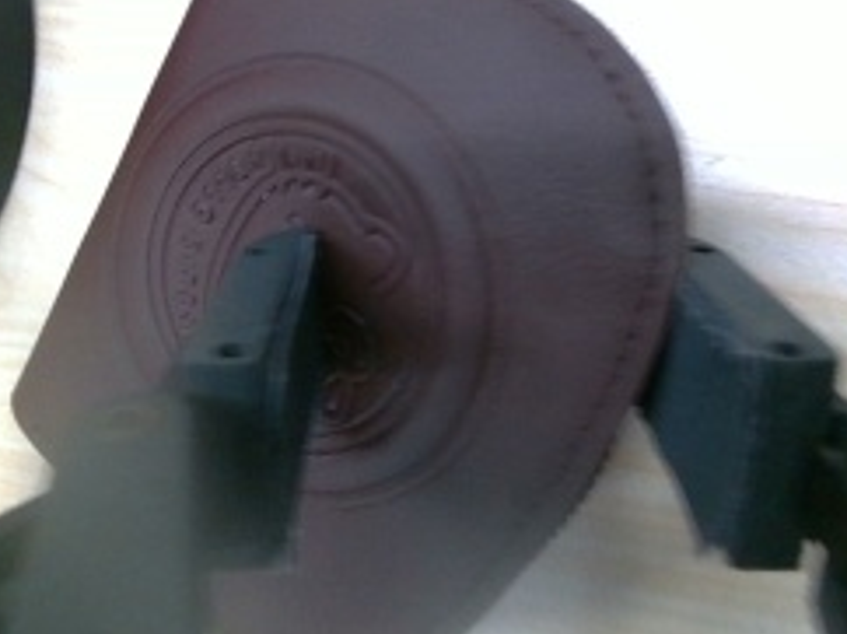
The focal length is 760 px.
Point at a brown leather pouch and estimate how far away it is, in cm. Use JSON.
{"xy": [397, 103], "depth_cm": 10.2}
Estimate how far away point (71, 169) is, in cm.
15.1
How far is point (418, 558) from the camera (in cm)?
10.5
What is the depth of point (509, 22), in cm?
9.8
